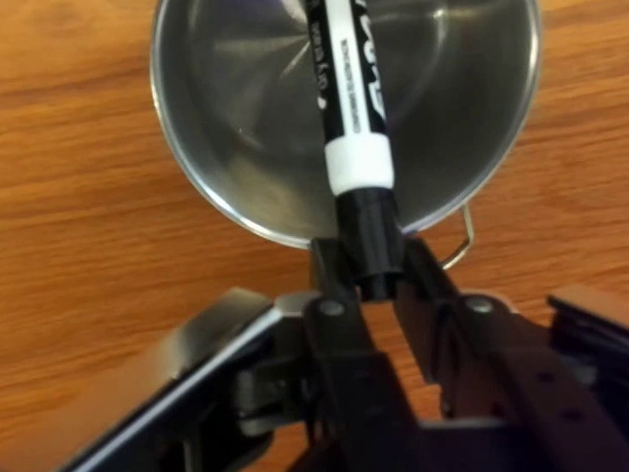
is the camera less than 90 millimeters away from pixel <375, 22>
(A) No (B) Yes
A

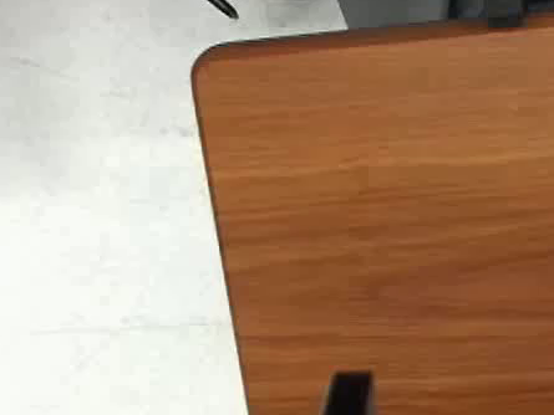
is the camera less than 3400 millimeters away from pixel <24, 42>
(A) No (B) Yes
B

